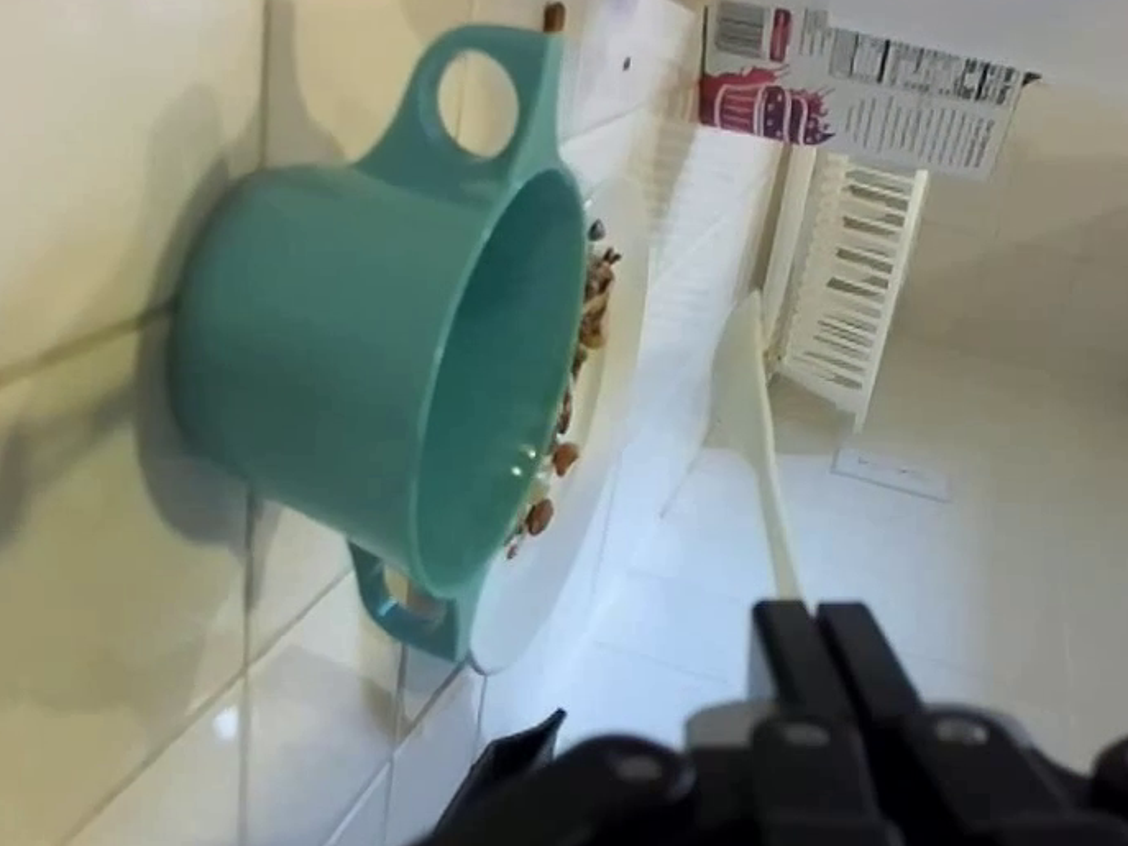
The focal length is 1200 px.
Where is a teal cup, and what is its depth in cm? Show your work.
Location: (380, 283)
Opposite edges: (318, 519), (464, 26)
Size in the image = √((464 − 318)² + (519 − 26)²) = 514 px
Real size ≈ 10.1 cm
Depth = focal length × real size ÷ size in the image = 1200 × 10.1 ÷ 514 = 23.6 cm
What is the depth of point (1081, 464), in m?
1.328
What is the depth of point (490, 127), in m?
0.380
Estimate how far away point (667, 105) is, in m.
0.612
